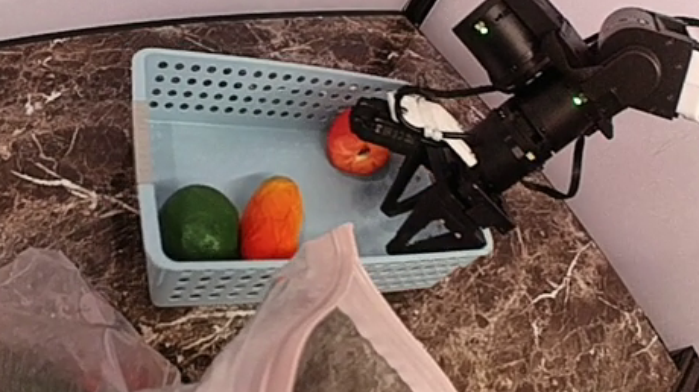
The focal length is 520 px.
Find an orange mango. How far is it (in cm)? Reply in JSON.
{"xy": [271, 230], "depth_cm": 39.5}
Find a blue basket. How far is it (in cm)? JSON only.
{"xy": [227, 123], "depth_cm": 51.6}
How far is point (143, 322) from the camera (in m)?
0.37
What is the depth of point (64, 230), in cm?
39.0
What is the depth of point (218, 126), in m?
0.51
